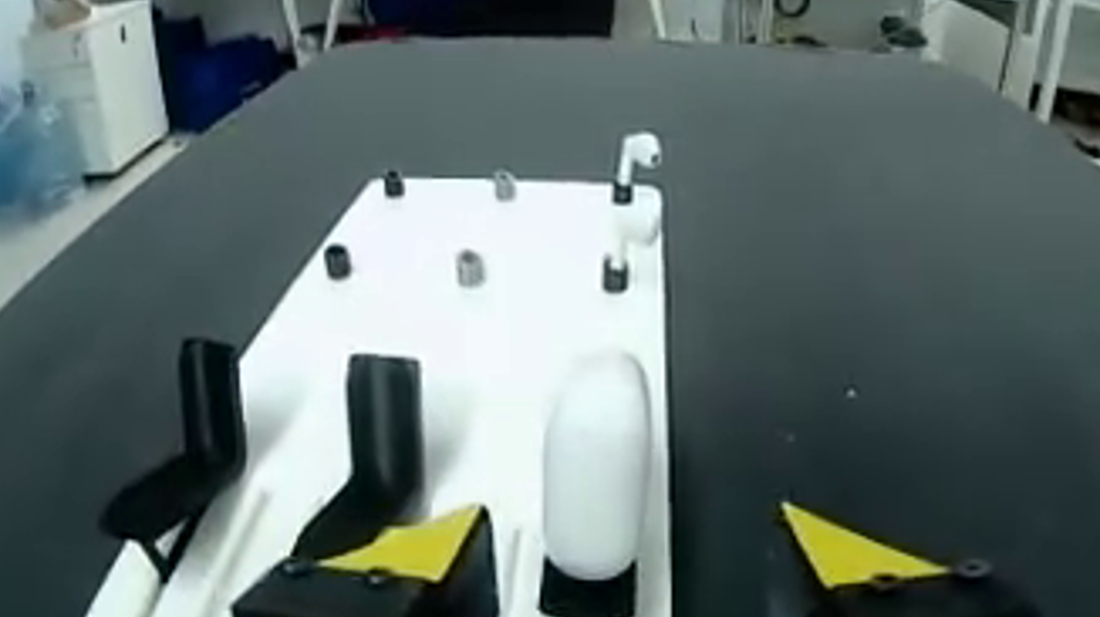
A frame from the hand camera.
Tell me if the case is wider than 0.034 meters. Answer yes or no.
Answer: no
What is the distance between the camera and the case, in metres?
Answer: 0.142 meters
